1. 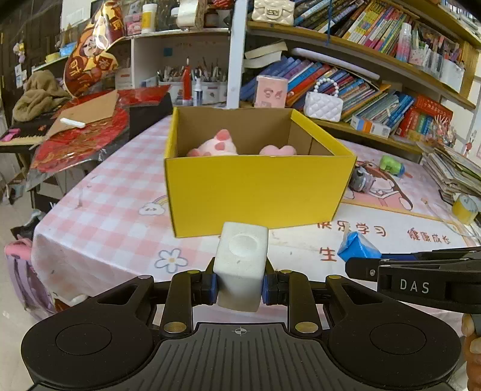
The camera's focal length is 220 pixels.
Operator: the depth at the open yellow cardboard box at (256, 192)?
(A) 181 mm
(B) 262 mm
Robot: B
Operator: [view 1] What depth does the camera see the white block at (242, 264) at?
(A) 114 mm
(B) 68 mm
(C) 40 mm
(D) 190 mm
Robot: A
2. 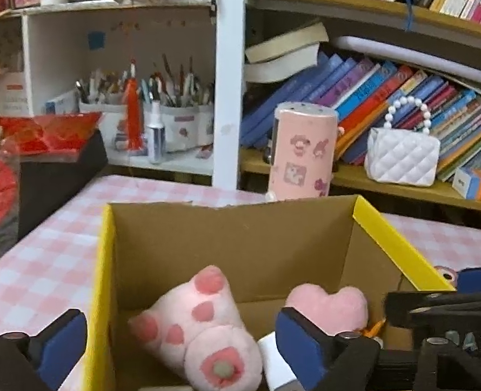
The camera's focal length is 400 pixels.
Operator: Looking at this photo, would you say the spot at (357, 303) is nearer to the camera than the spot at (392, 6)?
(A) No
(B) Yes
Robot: B
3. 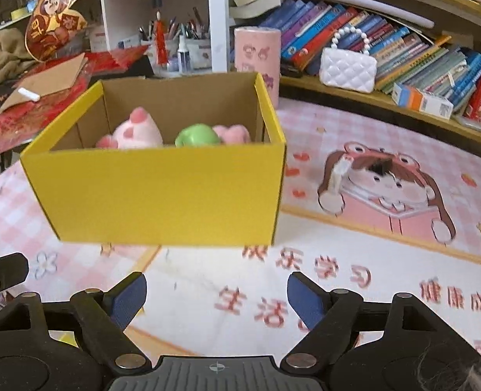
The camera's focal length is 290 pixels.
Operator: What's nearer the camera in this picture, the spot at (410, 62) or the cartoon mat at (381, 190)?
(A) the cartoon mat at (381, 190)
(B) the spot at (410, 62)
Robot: A
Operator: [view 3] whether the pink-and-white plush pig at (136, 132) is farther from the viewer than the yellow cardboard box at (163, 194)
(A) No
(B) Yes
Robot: B
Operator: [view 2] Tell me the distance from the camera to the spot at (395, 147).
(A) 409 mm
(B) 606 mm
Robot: B
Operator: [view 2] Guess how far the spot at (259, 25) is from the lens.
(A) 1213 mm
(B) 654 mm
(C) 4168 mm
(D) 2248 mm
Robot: B
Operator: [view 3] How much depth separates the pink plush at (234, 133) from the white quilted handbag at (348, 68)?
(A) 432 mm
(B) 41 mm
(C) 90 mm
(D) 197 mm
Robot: D
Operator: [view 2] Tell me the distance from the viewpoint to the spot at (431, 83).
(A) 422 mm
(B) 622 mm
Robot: B
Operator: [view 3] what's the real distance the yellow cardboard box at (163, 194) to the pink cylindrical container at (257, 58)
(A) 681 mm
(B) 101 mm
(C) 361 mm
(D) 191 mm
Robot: C
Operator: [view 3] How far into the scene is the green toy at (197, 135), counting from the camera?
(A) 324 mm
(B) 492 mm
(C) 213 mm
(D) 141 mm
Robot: A
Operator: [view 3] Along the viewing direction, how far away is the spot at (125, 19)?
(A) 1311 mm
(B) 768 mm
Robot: B
